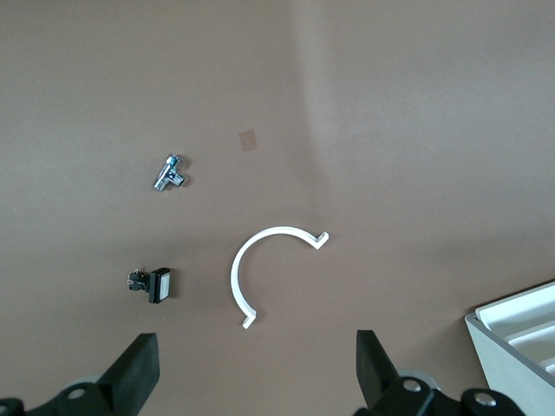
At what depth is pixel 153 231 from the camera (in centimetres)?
54.2

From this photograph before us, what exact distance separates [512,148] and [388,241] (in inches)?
9.46

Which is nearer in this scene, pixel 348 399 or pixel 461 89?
pixel 461 89

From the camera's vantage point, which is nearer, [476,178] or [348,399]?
[476,178]

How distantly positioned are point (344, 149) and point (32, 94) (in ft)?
1.630

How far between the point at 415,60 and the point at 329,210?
26.4 cm

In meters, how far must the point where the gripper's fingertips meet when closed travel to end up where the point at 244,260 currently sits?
0.383

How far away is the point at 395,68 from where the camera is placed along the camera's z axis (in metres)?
0.512

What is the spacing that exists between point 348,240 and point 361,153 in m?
0.139

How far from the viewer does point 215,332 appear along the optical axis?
557 millimetres

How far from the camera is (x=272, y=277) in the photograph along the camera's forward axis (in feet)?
1.794

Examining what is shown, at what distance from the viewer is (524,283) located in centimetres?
54.2

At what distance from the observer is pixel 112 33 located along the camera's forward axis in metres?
0.512

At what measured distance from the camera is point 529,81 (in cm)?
51.1

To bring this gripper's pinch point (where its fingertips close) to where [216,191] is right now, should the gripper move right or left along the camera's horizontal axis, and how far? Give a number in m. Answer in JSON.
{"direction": "left", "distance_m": 0.091}

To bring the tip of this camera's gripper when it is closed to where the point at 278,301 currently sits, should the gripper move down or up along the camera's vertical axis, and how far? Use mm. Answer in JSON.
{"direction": "down", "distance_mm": 84}

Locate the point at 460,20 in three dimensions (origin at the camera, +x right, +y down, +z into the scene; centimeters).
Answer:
(27.3, -28.9, 50.3)

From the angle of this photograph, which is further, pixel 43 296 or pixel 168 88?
pixel 43 296

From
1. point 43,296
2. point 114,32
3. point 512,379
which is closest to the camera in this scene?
point 512,379

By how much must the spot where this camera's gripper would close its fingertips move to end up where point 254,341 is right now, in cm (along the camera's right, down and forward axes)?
(-3.2, 15.3, 39.4)

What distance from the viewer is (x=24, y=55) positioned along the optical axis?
51.7cm

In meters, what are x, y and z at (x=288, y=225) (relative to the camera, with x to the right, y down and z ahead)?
(0.013, 0.022, 0.538)

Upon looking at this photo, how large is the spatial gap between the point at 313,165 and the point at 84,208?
0.375 meters

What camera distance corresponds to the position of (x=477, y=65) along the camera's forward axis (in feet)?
1.671

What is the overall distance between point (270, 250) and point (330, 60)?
1.020ft

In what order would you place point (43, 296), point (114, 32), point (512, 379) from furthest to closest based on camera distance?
point (43, 296) > point (114, 32) > point (512, 379)

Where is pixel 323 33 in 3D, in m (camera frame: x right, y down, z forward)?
(0.066, -0.271, 0.508)
